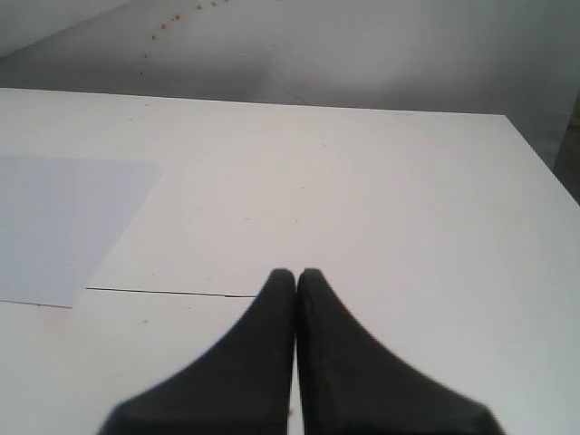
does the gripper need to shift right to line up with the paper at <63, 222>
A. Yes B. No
B
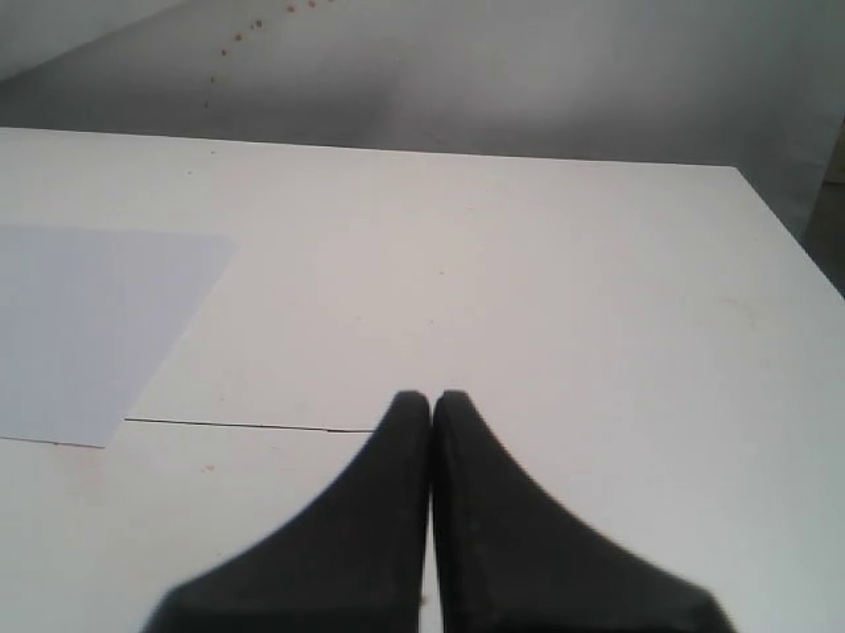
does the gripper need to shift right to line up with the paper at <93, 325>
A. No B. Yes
A
